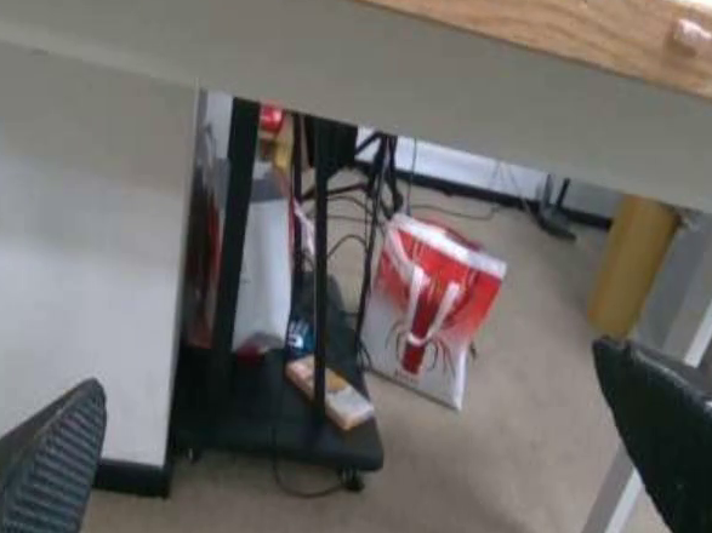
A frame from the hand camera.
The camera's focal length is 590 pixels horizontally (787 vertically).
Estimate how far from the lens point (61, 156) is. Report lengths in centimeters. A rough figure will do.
Point (61, 156) sits 81 centimeters from the camera.
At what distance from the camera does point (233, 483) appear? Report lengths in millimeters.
Measured from the camera, point (233, 483) is 1079 millimeters away.
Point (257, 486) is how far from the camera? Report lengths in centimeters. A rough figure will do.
From the viewpoint of this photo, point (257, 486) is 109 centimeters away.
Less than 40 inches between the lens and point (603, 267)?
nope
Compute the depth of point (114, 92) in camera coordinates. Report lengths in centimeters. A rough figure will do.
Looking through the camera, point (114, 92) is about 80 centimeters away.
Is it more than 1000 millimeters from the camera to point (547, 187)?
yep
